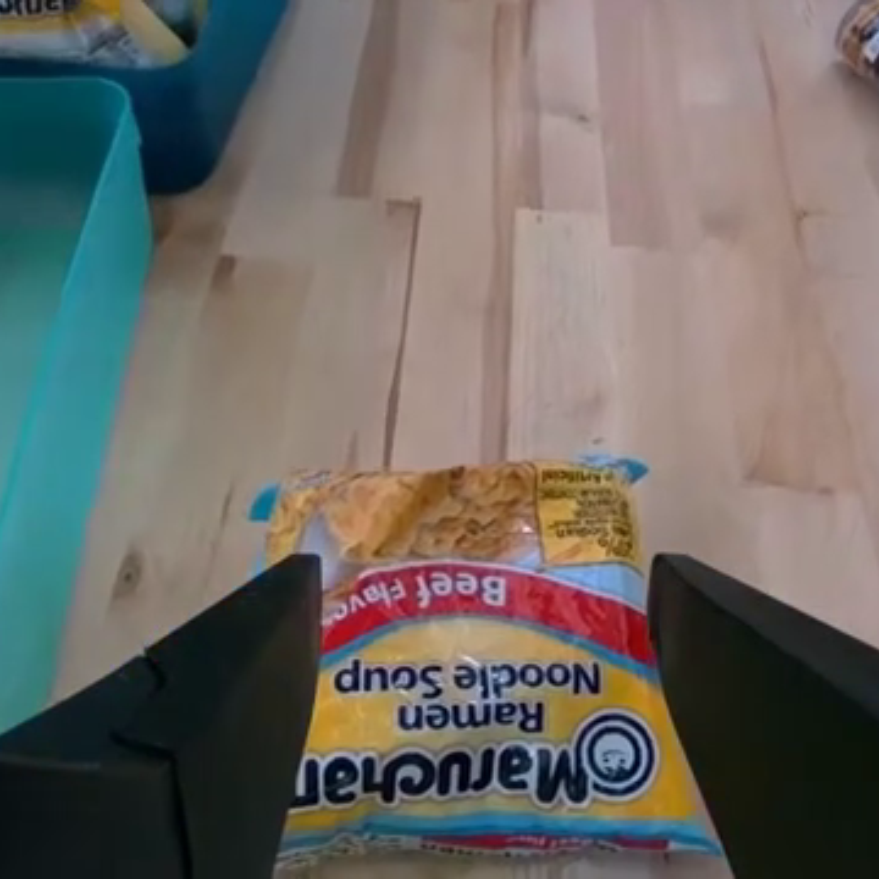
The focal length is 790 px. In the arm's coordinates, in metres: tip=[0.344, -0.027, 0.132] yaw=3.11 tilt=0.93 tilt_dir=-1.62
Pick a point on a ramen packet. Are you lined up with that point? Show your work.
Ramen packet: at (491, 748)
Spot straight below the gripper: (454, 755)
Error right in the image ≈ 0.009 m
Error up in the image ≈ 0.002 m
Image right, in the arm's axes = (cos(yaw), sin(yaw)) = (cos(3.11), sin(3.11)) = (-1.000, 0.032)
Image up, in the arm's axes = (-sin(yaw), cos(yaw)) = (-0.032, -1.000)
Move = error right × image right + error up × image up = 0.009 × (-1.000, 0.032) + 0.002 × (-0.032, -1.000) = (-0.009, -0.002) m
Goal = tip + move = (0.344, -0.027) + (-0.009, -0.002) = (0.335, -0.029) m
Length of the move = √((-0.009)² + (-0.002)²) = 0.009 m
Lined up (within 0.02 m)? 0.009 < 0.02, so yes
